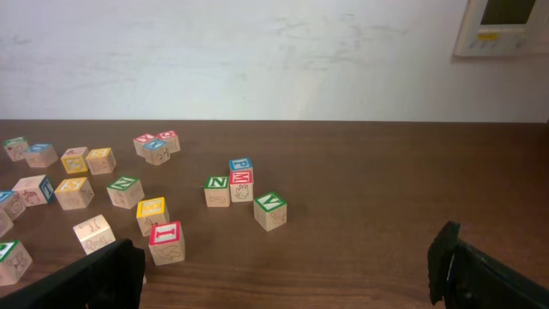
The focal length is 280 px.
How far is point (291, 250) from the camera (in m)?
0.312
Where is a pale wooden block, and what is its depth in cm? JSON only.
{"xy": [94, 232], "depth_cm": 29.7}
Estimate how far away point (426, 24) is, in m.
0.535
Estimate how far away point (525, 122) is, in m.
0.624
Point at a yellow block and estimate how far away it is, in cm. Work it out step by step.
Location: (151, 206)
Edge pixels: (138, 209), (164, 204)
Size in pixels = sqrt((164 - 138)**2 + (209 - 204)**2) = 26 px
True size ~ 3.0 cm
Depth = focal length * true size / size in pixels = 280 * 3.0 / 26 = 32.3 cm
